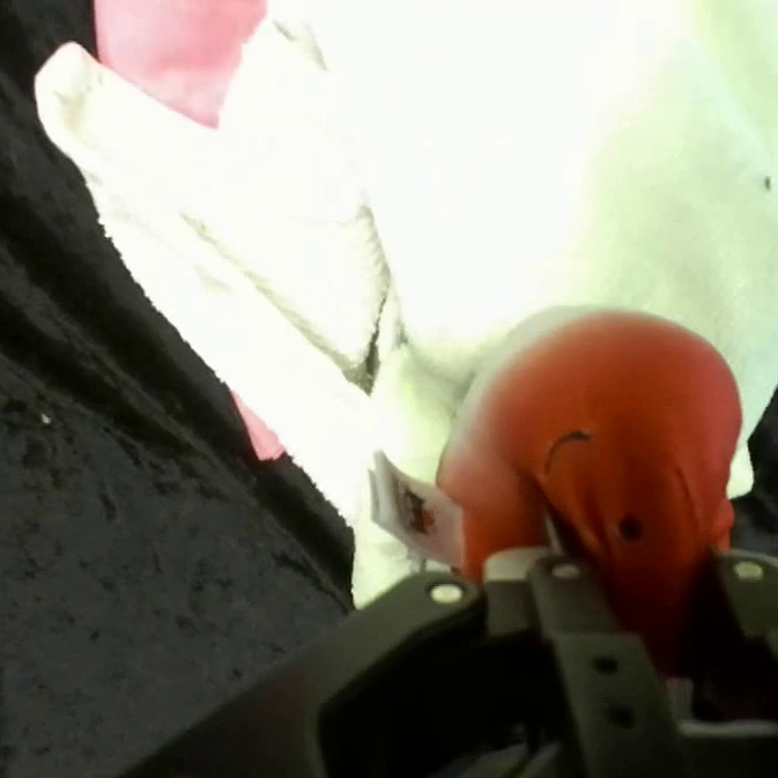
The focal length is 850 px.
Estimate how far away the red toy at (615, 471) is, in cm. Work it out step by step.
Real size ~ 4.9 cm
Edges: (474, 403), (729, 526)
Apparent size = sqrt((729 - 474)**2 + (526 - 403)**2) = 283 px
Distance = focal length * real size / apparent size = 850 * 4.9 / 283 = 14.7 cm
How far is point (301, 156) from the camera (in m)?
0.261
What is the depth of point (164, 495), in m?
0.351
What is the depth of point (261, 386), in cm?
29.2
